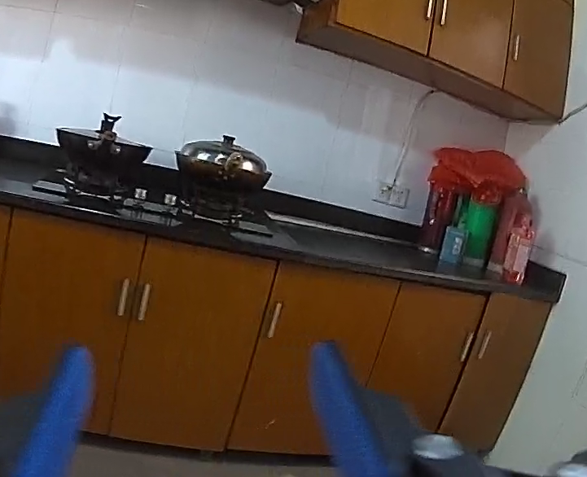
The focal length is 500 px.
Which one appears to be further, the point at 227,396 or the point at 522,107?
the point at 522,107

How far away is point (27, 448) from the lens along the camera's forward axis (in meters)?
0.076

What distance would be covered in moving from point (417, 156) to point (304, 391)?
1.142 meters

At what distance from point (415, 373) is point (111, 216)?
1135 millimetres

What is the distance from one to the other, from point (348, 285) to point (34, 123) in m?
1.274

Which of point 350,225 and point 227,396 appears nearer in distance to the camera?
point 227,396

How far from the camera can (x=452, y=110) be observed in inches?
85.04

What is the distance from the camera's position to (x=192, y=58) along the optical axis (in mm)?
1791

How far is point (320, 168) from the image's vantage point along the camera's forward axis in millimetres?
2025

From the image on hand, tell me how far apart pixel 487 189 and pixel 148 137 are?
1.379 meters

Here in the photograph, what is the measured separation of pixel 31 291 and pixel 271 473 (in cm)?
98.6

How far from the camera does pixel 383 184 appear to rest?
2122mm

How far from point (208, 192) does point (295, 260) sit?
0.373 m

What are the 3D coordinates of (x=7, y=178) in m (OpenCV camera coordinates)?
(-0.852, -0.182, 1.321)

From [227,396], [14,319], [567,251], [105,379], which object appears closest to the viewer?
[14,319]

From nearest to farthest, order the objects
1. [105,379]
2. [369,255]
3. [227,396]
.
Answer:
[105,379]
[227,396]
[369,255]

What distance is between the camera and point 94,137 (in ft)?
4.373

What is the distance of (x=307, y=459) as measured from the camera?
66.97 inches

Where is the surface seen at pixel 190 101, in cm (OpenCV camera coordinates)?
(-38.0, -52.3, 182.2)

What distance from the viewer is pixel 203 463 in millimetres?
1522

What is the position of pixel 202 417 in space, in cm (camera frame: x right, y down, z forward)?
(-27.3, 56.8, 149.0)

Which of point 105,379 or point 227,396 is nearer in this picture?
point 105,379

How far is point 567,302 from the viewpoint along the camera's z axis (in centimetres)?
175.5
